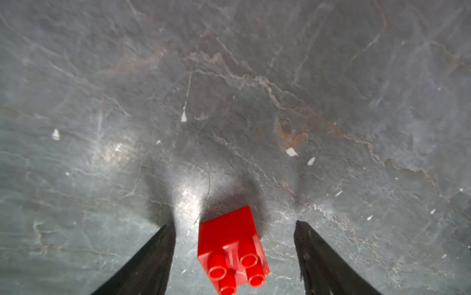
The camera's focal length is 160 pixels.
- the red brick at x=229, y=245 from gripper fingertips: 16 mm
